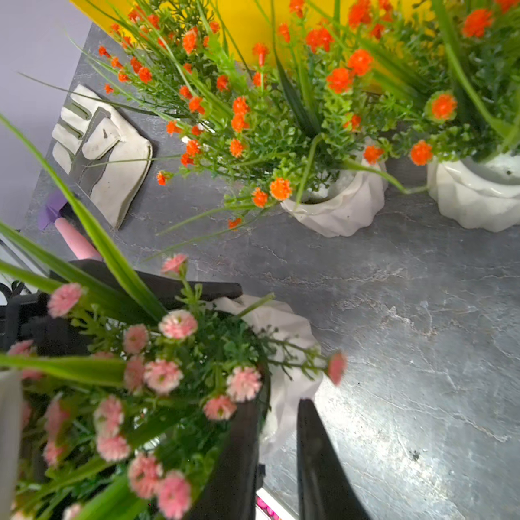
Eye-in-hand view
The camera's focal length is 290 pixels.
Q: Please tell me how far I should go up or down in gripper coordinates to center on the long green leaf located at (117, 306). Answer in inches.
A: You'd move 0.8 inches up.
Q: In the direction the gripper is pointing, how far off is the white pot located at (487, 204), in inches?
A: 4.5 inches more.
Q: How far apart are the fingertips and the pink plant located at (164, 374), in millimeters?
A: I'd put it at 38 millimeters.
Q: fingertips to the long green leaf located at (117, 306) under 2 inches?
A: No.
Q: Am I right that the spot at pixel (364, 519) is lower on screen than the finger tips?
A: Yes.
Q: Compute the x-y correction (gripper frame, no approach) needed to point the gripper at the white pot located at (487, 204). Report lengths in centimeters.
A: It's 13.1 centimeters right and 3.2 centimeters up.
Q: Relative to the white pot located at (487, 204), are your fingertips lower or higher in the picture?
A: The fingertips are lower in the picture.
